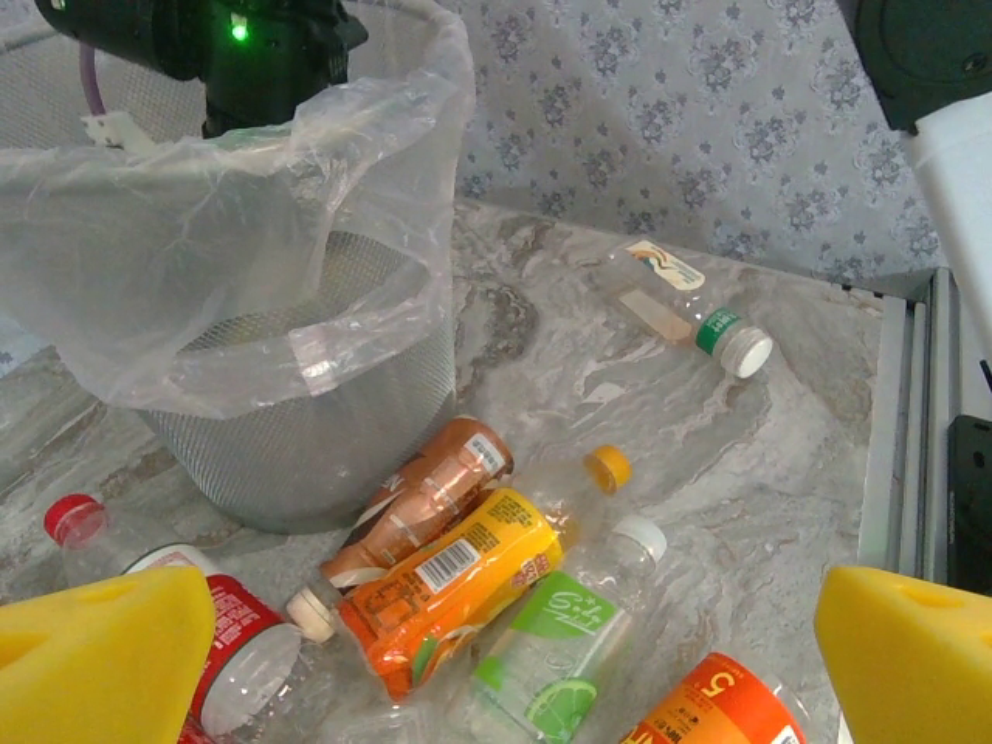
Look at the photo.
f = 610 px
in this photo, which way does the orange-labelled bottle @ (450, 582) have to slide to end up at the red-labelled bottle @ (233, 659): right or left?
left
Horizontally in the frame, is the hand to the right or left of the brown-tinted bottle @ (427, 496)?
right
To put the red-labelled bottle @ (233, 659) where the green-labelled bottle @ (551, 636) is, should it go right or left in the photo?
right
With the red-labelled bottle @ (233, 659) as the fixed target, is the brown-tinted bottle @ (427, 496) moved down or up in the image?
down
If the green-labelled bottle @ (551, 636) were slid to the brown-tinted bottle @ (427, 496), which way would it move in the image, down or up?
up
